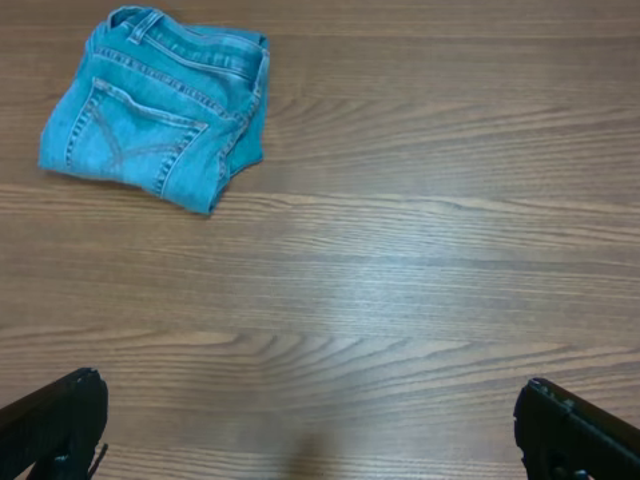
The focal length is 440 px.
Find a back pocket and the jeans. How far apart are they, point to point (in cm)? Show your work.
Back pocket: pixel (130, 138), depth: about 46.9 cm
Jeans: pixel (156, 125), depth: about 47.4 cm
Difference across the image: about 3.2 cm
Depth difference = 47.4 - 46.9 = 0.5 cm
Total distance = sqrt(difference across the image^2 + depth difference^2) = sqrt(3.2^2 + 0.5^2) = 3.2 cm
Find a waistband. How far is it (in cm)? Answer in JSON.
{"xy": [222, 52], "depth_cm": 46.9}
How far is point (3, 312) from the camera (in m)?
0.486
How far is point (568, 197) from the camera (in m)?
0.502
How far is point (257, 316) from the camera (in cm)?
48.0
